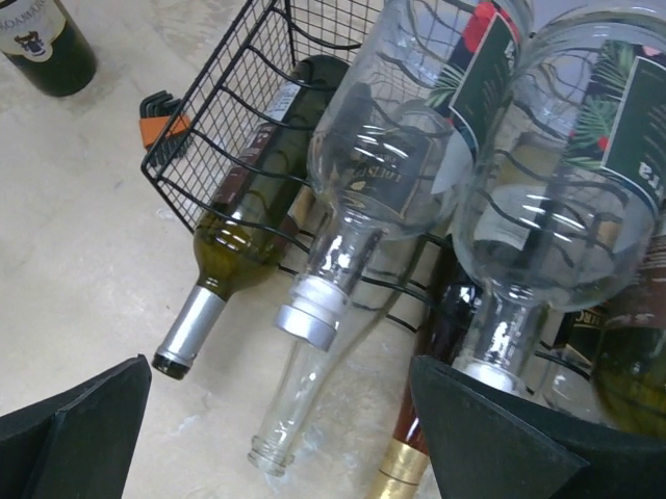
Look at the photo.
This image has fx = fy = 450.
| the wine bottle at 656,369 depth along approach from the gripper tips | 3.3 cm |
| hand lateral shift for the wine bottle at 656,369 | 17.7 cm right |
